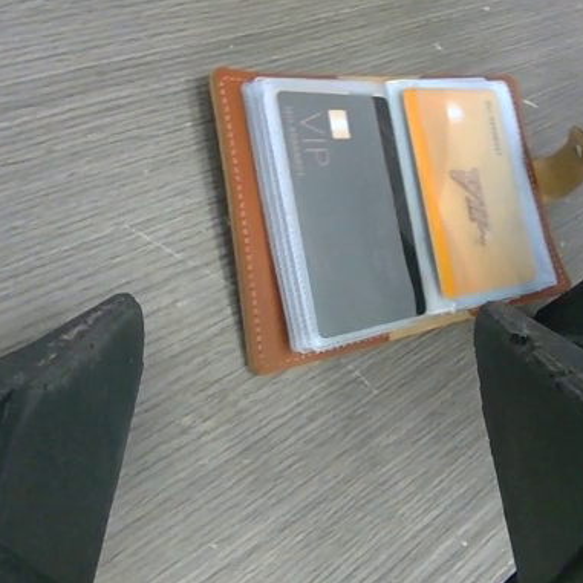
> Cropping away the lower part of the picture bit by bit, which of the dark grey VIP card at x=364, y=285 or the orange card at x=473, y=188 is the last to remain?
the orange card
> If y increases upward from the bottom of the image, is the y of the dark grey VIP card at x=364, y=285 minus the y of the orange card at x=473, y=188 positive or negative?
negative
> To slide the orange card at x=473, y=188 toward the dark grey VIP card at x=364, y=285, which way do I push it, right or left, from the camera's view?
left
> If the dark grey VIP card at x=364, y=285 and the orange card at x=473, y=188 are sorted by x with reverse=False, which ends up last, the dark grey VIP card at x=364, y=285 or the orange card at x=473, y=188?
the orange card
